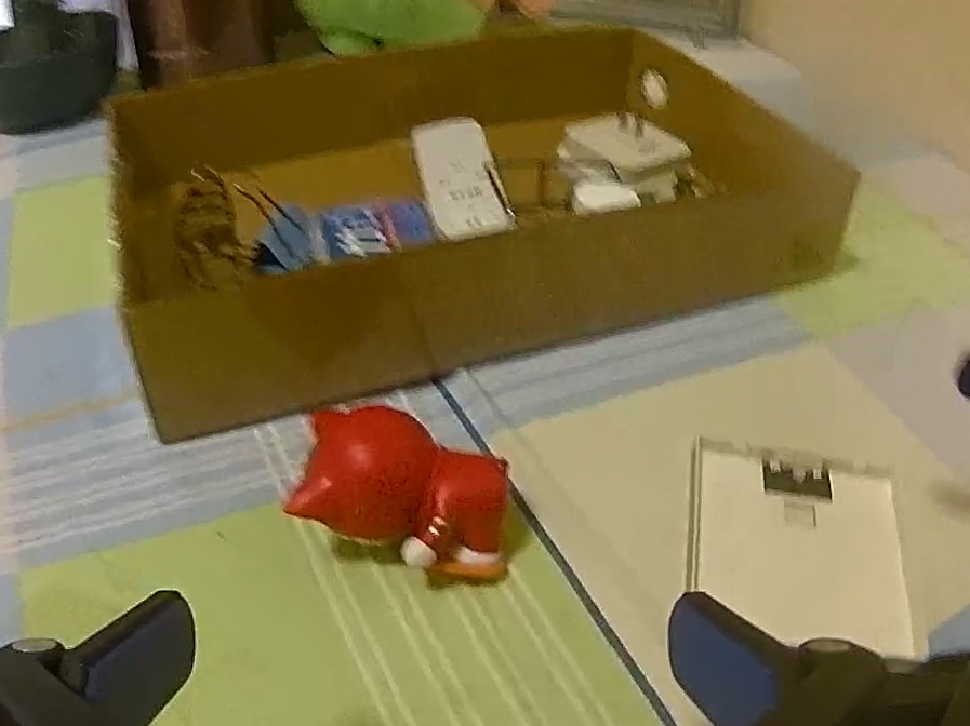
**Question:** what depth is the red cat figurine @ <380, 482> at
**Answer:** 24.4 cm

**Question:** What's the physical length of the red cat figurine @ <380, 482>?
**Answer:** 6.3 cm

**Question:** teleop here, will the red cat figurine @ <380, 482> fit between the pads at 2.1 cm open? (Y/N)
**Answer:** N

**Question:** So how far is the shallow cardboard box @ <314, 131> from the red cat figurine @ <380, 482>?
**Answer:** 28.4 cm

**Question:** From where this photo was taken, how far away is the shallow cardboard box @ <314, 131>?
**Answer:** 45.3 cm

